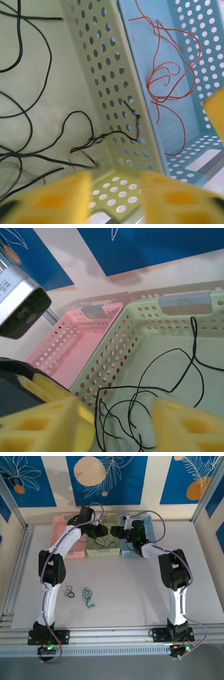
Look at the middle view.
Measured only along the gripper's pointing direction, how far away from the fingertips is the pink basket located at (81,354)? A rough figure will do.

Around 32 centimeters

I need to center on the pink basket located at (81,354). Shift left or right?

Left

